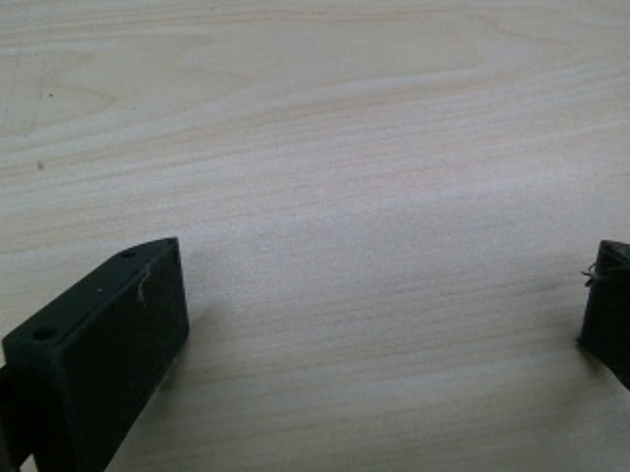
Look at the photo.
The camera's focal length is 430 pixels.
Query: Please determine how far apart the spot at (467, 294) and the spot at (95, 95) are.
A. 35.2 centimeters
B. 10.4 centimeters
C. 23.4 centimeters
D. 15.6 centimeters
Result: D
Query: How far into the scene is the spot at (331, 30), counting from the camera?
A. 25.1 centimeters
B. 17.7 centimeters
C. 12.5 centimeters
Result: B
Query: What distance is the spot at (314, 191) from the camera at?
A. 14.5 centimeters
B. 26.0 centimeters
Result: A
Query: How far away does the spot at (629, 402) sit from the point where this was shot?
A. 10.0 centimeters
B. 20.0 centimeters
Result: A
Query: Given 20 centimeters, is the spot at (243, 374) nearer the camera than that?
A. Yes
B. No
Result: A
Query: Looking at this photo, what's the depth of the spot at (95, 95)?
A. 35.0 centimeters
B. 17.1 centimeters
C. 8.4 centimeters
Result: B
